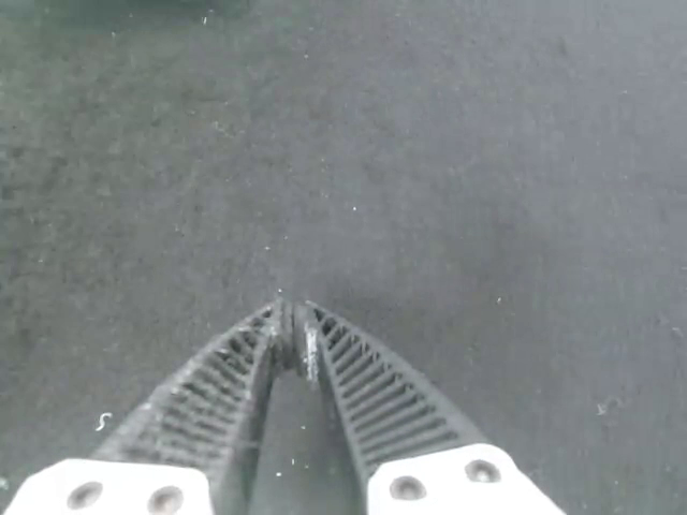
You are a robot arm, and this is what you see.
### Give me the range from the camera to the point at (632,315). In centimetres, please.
20.0 cm

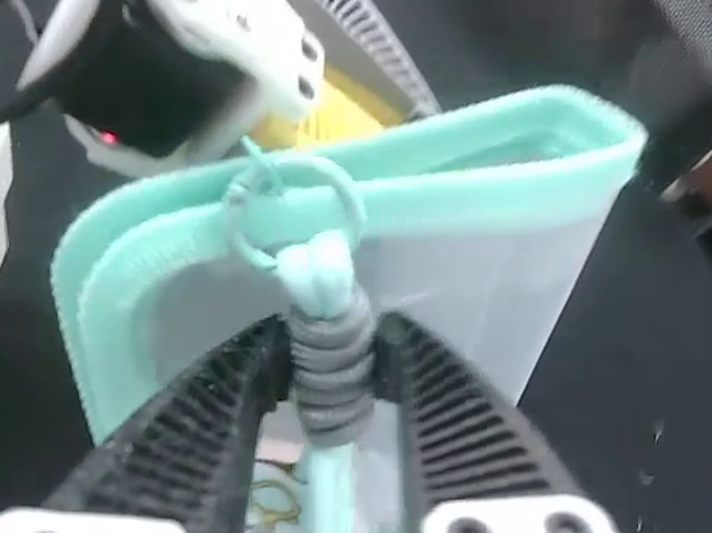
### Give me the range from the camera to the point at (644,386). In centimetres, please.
39.3 cm

